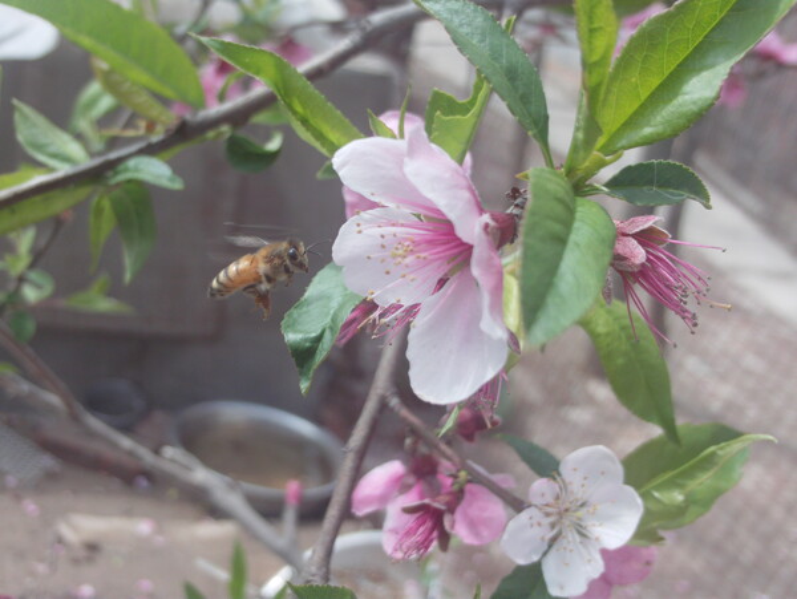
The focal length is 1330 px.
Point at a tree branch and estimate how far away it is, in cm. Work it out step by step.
Location: (352, 464)
Edges: (312, 583), (403, 334)
Apparent size = sqrt((403 - 312)^2 + (583 - 334)^2) = 265 px
True size: about 4.5 cm
Depth = focal length * true size / apparent size = 1330 * 4.5 / 265 = 22.6 cm
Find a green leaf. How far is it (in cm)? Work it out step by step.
Location: (561, 255)
Edges: (554, 336), (566, 179)
Apparent size = sqrt((566 - 554)^2 + (336 - 179)^2) = 157 px
True size: about 1.8 cm
Depth = focal length * true size / apparent size = 1330 * 1.8 / 157 = 15.2 cm
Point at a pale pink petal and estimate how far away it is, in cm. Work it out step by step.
Location: (449, 338)
Edges: (445, 403), (462, 270)
Apparent size = sqrt((462 - 445)^2 + (403 - 270)^2) = 134 px
True size: about 1.7 cm
Depth = focal length * true size / apparent size = 1330 * 1.7 / 134 = 16.9 cm
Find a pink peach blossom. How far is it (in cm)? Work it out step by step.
Location: (428, 260)
Edges: (383, 138), (473, 391)
Apparent size = sqrt((473 - 383)^2 + (391 - 138)^2) = 269 px
True size: about 3.5 cm
Depth = focal length * true size / apparent size = 1330 * 3.5 / 269 = 17.3 cm
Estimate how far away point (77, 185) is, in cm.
25.1
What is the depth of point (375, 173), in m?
0.173
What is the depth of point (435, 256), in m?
0.182
